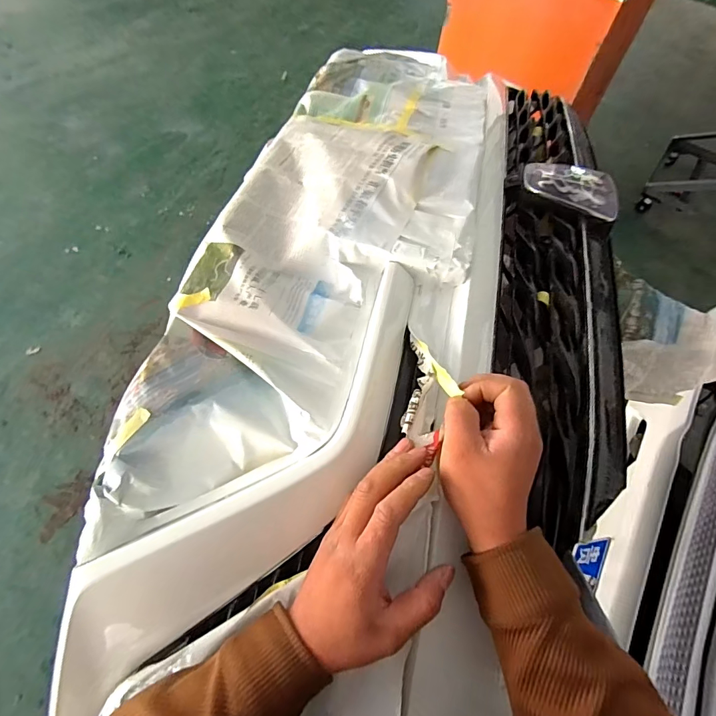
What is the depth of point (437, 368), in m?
0.399
